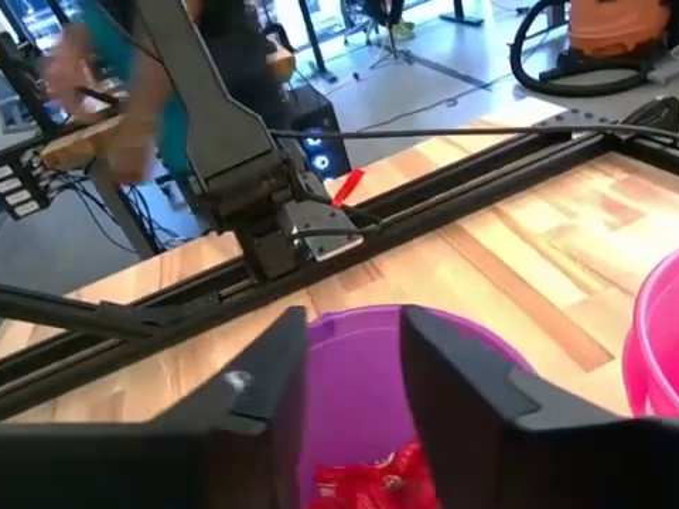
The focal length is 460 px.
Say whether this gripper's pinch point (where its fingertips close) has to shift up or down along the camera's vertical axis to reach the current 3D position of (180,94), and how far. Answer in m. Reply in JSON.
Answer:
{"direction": "up", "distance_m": 0.144}

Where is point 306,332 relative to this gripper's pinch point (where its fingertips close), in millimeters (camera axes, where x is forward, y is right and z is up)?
(-18, -12, 2)

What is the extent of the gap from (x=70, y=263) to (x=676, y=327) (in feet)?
9.059

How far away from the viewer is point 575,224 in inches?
16.30

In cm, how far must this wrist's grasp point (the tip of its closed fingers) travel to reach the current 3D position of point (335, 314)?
13.0

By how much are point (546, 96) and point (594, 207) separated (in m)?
2.372

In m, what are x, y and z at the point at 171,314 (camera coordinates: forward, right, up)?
(0.431, -0.160, -0.057)

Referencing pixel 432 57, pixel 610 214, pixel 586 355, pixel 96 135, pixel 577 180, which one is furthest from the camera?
pixel 432 57

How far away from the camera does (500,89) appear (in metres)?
2.680

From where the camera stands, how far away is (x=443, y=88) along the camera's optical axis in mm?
2941

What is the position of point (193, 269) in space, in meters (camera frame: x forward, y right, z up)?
(0.534, -0.173, -0.017)

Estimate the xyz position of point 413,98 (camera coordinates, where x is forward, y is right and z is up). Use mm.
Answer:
(2966, 472, 1004)

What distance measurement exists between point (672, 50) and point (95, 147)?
277.8 cm

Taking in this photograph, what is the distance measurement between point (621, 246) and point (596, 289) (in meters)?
0.054

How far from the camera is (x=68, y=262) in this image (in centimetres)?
246.5

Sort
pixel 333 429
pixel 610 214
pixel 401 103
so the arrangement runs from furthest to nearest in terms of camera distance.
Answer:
pixel 401 103
pixel 610 214
pixel 333 429

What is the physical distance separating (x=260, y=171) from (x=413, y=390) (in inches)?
11.94

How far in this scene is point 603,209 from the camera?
417 millimetres

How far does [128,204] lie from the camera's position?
1.416 m

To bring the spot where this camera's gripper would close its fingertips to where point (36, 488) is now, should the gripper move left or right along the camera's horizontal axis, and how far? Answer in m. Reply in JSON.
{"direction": "left", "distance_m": 0.028}

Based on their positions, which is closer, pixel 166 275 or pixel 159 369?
pixel 159 369

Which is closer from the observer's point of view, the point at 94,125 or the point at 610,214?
the point at 610,214

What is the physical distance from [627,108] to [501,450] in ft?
8.456

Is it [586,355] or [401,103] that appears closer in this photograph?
[586,355]

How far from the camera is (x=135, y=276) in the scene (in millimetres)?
562

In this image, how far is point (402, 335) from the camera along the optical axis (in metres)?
0.102

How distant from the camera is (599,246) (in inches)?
15.15
